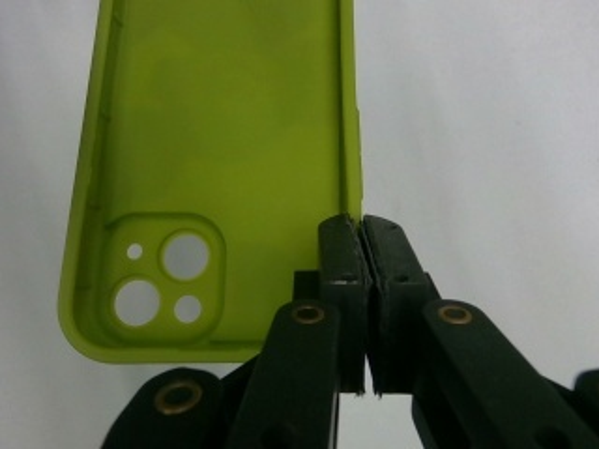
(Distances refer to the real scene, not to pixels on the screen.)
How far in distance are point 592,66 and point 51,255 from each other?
0.366 metres

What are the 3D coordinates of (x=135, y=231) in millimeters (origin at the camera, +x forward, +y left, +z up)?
(100, 39, -2)

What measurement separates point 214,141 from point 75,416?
0.177 meters

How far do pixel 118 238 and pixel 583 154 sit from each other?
0.295 meters

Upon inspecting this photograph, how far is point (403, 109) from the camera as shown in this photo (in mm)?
253

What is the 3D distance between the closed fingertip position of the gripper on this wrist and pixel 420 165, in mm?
156

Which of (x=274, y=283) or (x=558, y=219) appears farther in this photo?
(x=558, y=219)

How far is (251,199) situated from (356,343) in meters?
0.045

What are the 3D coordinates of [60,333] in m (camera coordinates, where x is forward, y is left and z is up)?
(0.209, 0.119, -0.055)

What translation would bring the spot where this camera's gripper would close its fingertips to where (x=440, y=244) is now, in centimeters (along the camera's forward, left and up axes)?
(13.2, -7.1, -0.6)

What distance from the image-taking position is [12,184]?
21.6 centimetres

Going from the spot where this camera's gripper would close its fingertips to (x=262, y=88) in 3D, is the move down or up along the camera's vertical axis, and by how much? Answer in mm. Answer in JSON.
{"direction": "up", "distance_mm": 42}

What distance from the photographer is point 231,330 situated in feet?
0.311

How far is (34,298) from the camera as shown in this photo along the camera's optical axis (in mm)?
210

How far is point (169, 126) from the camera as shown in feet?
0.344

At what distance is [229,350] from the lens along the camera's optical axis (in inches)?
3.60

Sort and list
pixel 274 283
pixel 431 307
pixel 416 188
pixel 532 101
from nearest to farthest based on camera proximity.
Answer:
1. pixel 431 307
2. pixel 274 283
3. pixel 416 188
4. pixel 532 101

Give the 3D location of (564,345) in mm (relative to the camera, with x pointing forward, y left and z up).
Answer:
(246, -167, -76)

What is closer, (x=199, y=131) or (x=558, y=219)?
(x=199, y=131)

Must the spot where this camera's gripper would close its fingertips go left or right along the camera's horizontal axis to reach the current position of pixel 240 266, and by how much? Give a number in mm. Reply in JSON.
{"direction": "left", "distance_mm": 29}

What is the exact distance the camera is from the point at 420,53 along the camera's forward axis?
0.260 metres

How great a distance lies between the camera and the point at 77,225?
0.308 feet

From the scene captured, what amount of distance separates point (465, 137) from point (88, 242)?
23.1 centimetres

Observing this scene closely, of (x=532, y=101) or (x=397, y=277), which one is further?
(x=532, y=101)

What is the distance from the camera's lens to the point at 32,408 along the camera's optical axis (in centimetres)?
20.3

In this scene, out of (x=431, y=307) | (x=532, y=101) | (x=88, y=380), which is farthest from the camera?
(x=532, y=101)

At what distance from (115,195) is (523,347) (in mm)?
245
